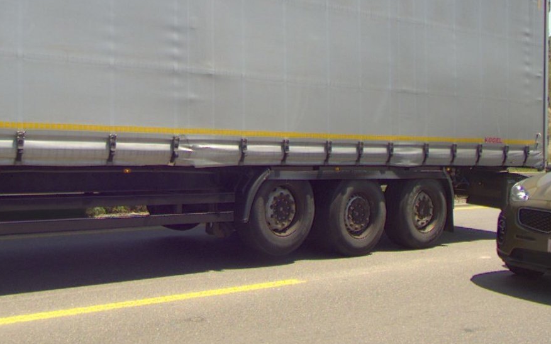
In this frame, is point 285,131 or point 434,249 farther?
point 434,249

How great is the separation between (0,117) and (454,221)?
684cm

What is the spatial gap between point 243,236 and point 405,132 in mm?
2561

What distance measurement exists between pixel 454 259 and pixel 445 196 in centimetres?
181

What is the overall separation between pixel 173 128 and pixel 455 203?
16.7 feet

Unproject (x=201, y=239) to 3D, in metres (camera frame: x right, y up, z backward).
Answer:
(-1.00, -0.88, -8.38)

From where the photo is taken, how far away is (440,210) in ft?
31.2

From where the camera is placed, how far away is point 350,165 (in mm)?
8928

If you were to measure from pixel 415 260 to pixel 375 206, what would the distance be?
110 cm

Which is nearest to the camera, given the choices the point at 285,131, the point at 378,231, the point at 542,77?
the point at 285,131

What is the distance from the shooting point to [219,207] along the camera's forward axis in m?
9.29

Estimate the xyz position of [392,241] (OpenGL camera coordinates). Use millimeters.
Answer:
(1506, -876, -8812)

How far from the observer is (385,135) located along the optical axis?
27.7ft

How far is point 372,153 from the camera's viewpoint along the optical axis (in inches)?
325

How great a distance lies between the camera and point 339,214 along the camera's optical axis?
8051mm

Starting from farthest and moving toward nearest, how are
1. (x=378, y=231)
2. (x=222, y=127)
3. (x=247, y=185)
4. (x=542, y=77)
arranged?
(x=542, y=77) → (x=378, y=231) → (x=247, y=185) → (x=222, y=127)

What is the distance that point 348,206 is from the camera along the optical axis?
8.28 metres

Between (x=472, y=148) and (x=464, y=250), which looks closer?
(x=464, y=250)

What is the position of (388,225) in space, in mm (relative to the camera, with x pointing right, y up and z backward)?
(1450, -673, -8754)

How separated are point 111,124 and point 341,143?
3162 mm

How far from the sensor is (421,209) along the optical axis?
930cm

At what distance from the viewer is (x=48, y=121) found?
528cm

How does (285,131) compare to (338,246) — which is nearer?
(285,131)
